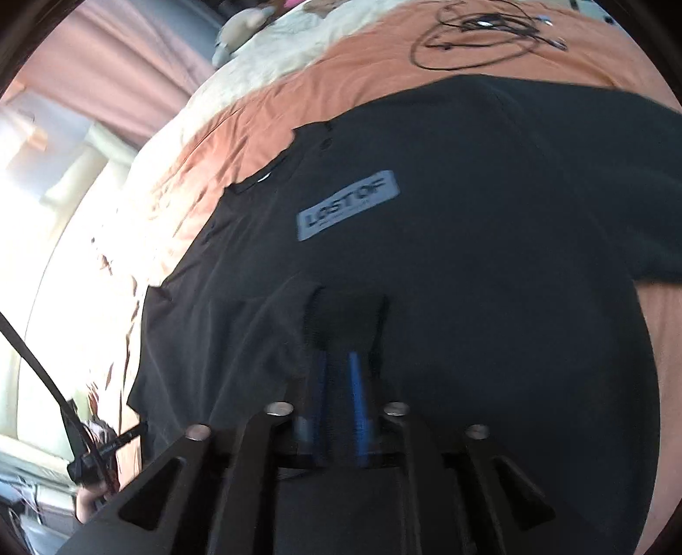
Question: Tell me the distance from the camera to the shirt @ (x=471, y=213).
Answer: about 15.1 centimetres

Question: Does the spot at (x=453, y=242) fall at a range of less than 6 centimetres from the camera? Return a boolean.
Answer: false

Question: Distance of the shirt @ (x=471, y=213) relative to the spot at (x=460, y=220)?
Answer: about 0.9 centimetres

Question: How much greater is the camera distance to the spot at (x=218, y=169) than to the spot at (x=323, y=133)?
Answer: about 18.3 centimetres

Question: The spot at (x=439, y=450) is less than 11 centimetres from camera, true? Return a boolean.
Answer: true

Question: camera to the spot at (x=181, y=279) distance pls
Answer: about 33.5 centimetres

